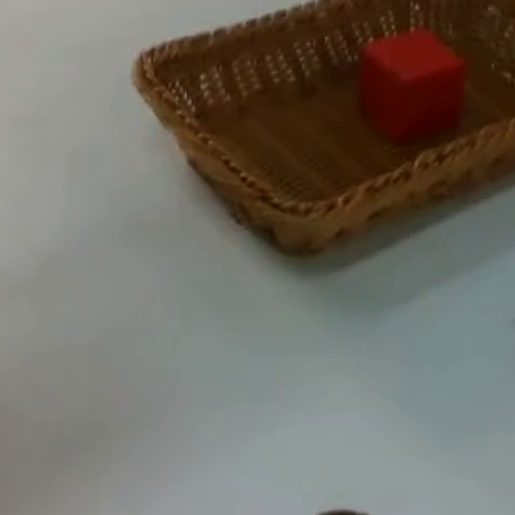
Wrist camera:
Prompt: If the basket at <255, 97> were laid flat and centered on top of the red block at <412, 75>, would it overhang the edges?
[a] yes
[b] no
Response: [a] yes

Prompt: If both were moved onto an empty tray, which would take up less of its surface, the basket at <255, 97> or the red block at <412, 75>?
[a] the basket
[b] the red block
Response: [b] the red block

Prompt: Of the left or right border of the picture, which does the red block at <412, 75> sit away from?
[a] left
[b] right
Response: [a] left

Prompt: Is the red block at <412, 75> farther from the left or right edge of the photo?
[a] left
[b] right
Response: [a] left

